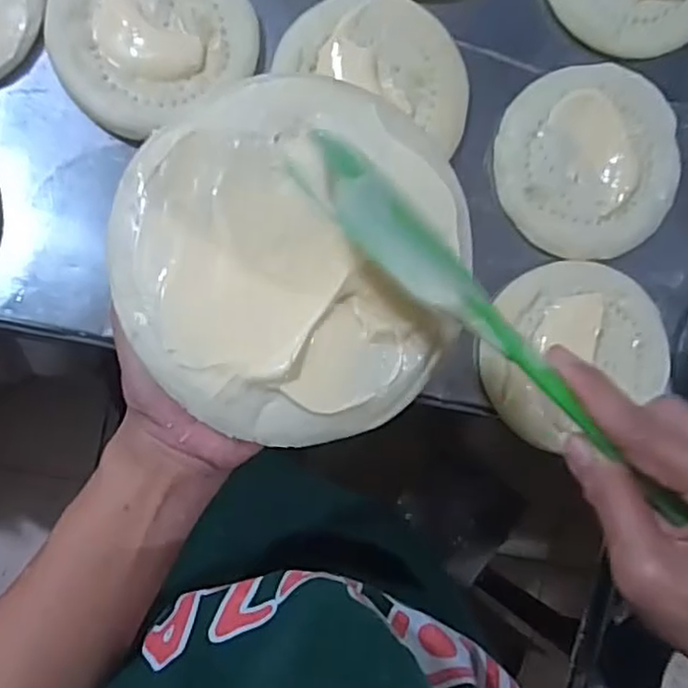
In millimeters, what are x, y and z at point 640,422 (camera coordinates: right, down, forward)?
(112, 31, 260)

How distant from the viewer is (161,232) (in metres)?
0.268

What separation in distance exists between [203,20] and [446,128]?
19.8 centimetres

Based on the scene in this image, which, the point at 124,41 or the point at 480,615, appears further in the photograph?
the point at 480,615

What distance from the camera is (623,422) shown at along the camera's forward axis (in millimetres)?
260

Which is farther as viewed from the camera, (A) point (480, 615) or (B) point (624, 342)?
(A) point (480, 615)

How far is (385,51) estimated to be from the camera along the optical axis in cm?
53.1

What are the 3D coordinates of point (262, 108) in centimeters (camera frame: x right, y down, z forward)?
(-3.3, -9.3, 27.9)

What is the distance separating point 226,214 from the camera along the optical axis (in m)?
0.273

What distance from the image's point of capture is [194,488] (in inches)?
11.46

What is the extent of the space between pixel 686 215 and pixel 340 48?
0.309 metres

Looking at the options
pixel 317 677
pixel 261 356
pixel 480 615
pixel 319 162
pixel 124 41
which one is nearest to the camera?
pixel 317 677

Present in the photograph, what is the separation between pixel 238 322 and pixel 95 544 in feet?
0.383

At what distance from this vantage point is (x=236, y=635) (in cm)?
27.3

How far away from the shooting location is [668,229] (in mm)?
573

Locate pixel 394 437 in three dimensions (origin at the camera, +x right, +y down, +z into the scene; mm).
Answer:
(85, 163, 1150)

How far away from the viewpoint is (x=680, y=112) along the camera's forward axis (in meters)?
0.577

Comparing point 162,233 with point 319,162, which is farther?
point 162,233

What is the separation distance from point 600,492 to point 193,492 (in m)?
0.170

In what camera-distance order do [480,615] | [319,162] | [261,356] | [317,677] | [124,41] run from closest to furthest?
[317,677] < [319,162] < [261,356] < [124,41] < [480,615]

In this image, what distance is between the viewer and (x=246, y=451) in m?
0.286

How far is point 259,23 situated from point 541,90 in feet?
0.728

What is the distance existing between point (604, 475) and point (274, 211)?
168 millimetres
